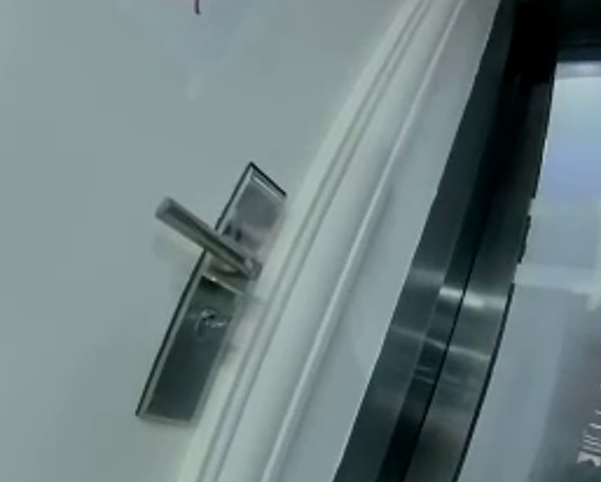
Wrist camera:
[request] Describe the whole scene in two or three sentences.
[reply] A tilted view shows a pale door with a metal lever handle mounted on a long rectangular plate. Beside it runs a white molded frame, and further right is a dark, shiny metallic frame next to a pale, glossy surface.
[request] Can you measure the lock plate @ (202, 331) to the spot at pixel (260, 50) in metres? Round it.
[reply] About 0.37 m, straight-line.
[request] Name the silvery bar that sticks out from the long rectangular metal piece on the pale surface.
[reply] It is a lever-style door handle.
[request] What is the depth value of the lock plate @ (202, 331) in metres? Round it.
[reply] 0.41 m.
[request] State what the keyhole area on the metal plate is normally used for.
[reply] Locking and unlocking the door
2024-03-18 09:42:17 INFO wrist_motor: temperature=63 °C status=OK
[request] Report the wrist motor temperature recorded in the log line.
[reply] The wrist motor temperature is 63 °C.
